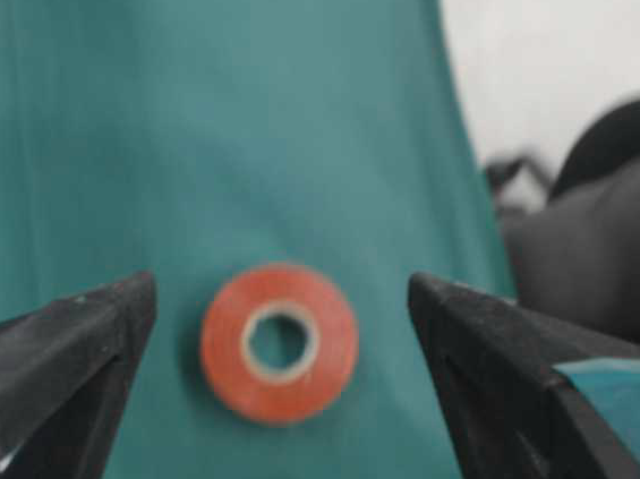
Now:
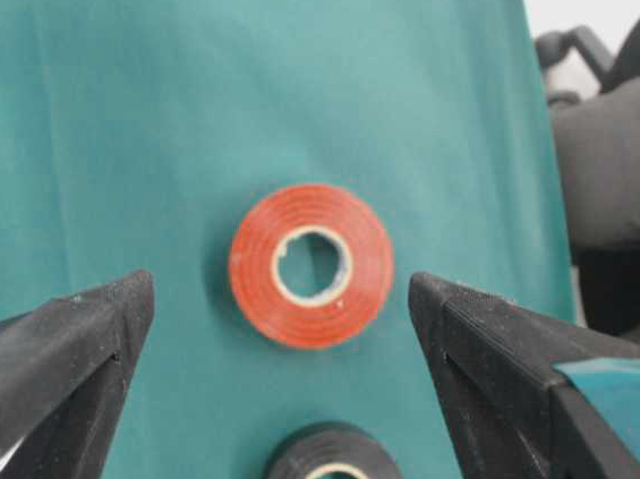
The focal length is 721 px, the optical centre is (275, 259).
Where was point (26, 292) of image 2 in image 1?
hidden
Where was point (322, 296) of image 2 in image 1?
[290, 369]
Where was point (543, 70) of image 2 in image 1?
[493, 188]
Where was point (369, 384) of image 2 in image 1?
[339, 459]
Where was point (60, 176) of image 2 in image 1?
[41, 264]
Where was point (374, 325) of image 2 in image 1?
[341, 401]
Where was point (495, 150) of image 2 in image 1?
[444, 234]
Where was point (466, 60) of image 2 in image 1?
[412, 156]
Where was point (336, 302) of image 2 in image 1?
[305, 376]
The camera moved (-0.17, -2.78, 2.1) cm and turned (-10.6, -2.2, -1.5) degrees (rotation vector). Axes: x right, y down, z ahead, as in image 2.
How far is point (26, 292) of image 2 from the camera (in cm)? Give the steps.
In image 1: hidden, so can't triangulate
Depth ≈ 33.5 cm
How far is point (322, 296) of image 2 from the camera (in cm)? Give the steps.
In image 1: (290, 369)
Lens distortion: small
With the camera's turn undone = (290, 369) rotated by (10.6, 2.2, 1.5) degrees = (316, 236)
Parallax in y = 236 - 296 = -60 px
Pixels from centre = 236 - 259 = -23 px
Depth = (focal length × move down - pixels from centre × move ahead) / parallax = (721 × (-2.78) - (-23) × 2.1) / (-60) = (-2004.38 - (-48.3)) / (-60) = -1956.08 / (-60) = 32.6 cm
